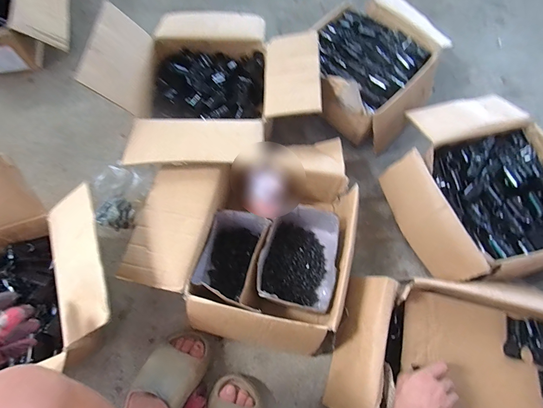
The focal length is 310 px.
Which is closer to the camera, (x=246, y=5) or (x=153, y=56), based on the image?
(x=153, y=56)

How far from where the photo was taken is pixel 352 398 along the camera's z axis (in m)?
0.558

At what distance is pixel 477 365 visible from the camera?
597mm

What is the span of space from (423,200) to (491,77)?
63.4 centimetres

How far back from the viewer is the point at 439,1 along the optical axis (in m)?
1.172

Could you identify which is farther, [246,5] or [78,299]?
[246,5]

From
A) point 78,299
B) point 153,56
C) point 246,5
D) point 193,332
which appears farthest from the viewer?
point 246,5

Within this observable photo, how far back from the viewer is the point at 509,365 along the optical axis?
0.598 m

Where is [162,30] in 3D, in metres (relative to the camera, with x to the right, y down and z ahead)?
(-0.299, -0.476, 0.853)

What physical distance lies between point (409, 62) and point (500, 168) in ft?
1.220

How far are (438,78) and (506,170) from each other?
39.6 centimetres

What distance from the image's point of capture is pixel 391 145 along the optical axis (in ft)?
2.895

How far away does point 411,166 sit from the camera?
0.732 m

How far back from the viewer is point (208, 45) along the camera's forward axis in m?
0.874

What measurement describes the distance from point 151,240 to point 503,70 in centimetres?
121.8

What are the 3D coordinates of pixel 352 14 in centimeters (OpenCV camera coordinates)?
(24.1, -56.1, 92.1)

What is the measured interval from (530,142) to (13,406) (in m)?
1.042

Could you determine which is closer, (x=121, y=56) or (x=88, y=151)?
(x=121, y=56)

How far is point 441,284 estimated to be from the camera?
2.003ft

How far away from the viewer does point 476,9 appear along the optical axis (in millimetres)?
1166

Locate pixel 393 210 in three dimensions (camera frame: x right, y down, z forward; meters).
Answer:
(0.305, 0.017, 0.778)

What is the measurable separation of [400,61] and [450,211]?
460 millimetres

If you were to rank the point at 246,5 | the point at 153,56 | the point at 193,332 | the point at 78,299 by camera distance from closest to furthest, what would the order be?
the point at 78,299
the point at 193,332
the point at 153,56
the point at 246,5
